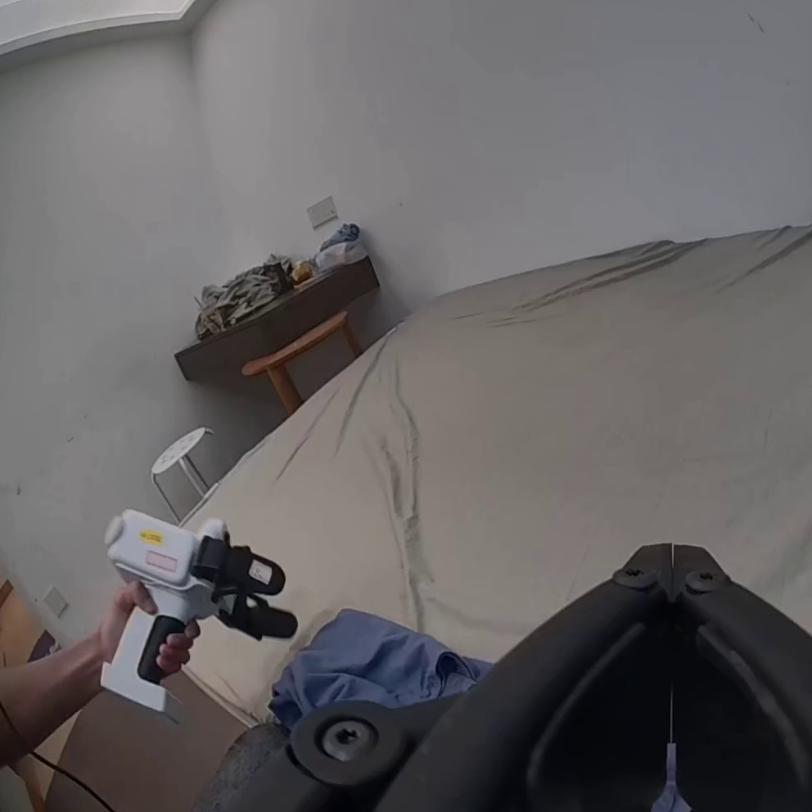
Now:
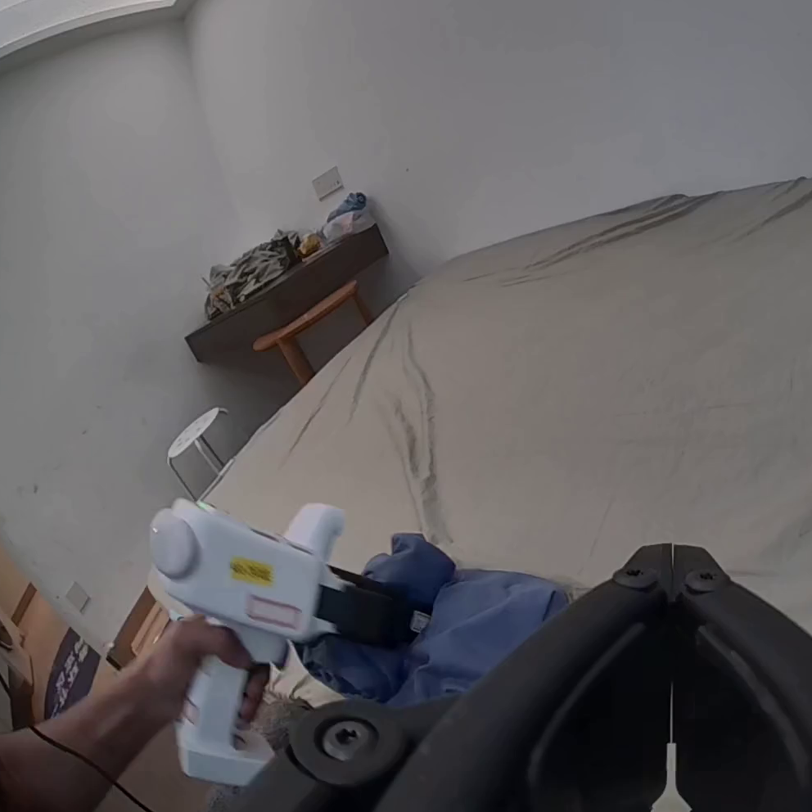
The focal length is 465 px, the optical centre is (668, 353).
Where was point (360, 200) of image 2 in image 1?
[353, 232]
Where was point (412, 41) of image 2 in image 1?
[411, 76]
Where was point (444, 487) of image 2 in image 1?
[427, 528]
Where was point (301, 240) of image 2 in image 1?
[294, 267]
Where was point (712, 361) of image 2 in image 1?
[691, 413]
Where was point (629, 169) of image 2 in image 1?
[619, 214]
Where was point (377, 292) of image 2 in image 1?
[367, 325]
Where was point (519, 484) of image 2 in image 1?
[500, 529]
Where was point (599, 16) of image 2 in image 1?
[594, 62]
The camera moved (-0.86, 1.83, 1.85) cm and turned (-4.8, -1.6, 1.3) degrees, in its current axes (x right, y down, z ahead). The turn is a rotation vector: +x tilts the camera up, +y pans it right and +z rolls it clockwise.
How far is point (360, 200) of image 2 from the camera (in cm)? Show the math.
Match in image 1: (353, 232)
Lens distortion: too large to triangulate
Depth ≈ 150.9 cm
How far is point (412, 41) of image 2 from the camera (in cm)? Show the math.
Match in image 1: (411, 76)
Lens distortion: too large to triangulate
Depth ≈ 122.3 cm
